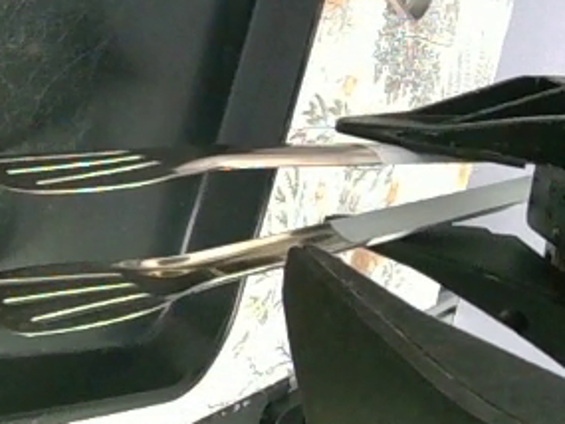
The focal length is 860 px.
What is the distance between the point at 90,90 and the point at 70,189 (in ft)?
0.146

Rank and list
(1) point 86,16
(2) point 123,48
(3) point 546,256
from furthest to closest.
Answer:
1. (3) point 546,256
2. (2) point 123,48
3. (1) point 86,16

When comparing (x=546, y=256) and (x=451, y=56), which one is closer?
(x=546, y=256)

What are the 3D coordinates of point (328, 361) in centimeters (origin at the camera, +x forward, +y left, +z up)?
(12.8, -0.6, -2.1)

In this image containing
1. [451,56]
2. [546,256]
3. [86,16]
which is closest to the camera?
[86,16]

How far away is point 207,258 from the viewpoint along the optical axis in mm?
271

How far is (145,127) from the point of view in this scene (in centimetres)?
31.6

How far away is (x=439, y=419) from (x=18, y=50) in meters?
0.190

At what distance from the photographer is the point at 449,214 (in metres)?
0.348

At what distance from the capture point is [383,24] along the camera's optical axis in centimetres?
50.7

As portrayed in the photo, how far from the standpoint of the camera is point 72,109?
0.273 meters

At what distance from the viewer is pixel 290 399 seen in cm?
51.9

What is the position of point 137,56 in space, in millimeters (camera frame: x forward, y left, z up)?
(298, 52, 55)

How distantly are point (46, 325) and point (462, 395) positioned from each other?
16.9 centimetres

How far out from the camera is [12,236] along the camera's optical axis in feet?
0.863

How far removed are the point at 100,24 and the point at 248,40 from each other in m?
0.101

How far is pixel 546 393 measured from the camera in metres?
0.091

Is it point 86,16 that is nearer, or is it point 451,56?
point 86,16

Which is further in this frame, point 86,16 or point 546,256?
point 546,256

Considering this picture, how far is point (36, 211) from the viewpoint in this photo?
0.888 feet

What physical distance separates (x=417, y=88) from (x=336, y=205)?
12.3cm

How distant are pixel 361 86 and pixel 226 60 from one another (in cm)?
16.2

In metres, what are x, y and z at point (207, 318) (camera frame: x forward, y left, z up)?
(0.367, 0.034, -0.045)
